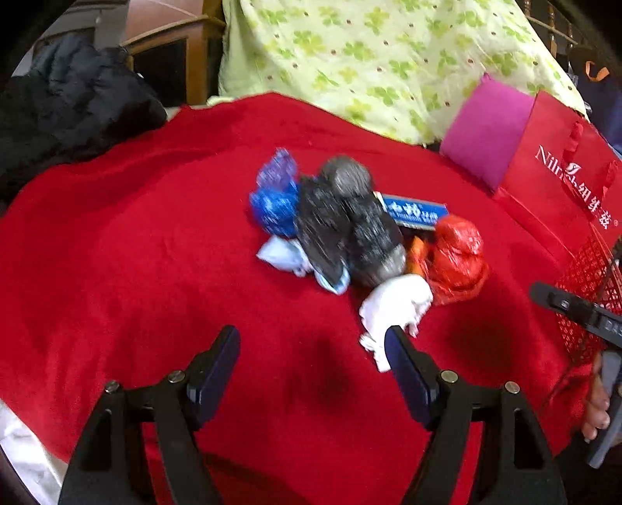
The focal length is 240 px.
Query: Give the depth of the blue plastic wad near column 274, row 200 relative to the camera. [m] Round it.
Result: 0.24
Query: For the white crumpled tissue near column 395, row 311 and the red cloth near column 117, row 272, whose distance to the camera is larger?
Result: red cloth
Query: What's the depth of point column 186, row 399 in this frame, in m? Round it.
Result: 0.07
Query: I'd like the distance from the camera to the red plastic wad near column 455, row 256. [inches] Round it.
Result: 8
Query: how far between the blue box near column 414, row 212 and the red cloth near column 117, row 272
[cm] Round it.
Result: 36
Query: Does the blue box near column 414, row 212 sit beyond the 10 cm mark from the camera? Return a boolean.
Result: True
